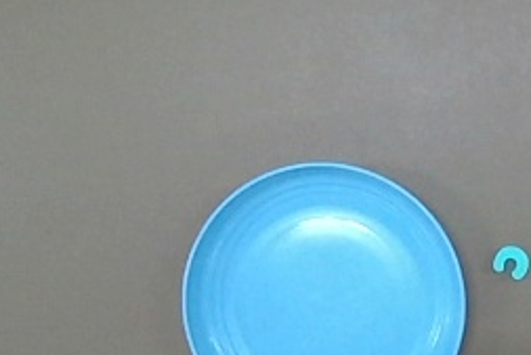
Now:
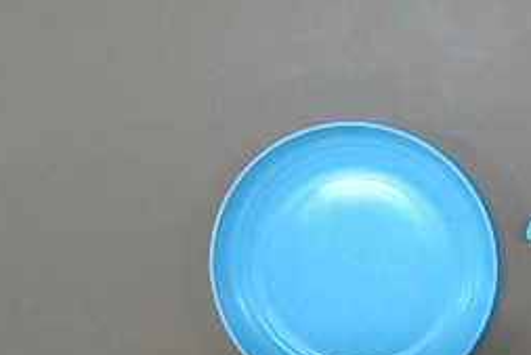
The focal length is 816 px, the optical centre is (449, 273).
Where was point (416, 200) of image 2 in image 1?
[384, 237]
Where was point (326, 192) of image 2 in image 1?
[295, 232]
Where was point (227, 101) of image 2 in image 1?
[195, 147]
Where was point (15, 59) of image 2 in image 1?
out of view
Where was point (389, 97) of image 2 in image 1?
[353, 137]
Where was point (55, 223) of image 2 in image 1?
[31, 273]
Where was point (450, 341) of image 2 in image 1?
out of view
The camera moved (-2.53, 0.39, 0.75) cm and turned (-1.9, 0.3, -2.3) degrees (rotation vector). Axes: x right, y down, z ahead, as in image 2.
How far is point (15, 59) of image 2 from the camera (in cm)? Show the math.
Match in image 1: out of view, so can't triangulate
Depth by eye ~ 57.0 cm
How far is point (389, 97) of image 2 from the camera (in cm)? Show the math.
Match in image 1: (353, 137)
Lens distortion: small
Corrected for the turn = (353, 137) rotated by (1.9, -0.3, 2.3) degrees = (354, 105)
Parallax in x = 354 - 389 = -35 px
Pixels from centre = 354 - 449 = -95 px
Depth = (focal length * move right - pixels from centre * move ahead) / parallax = (816 * (-2.53) - (-95) * 0.75) / (-35) = (-2064.48 - (-71.25)) / (-35) = -1993.23 / (-35) = 56.9 cm
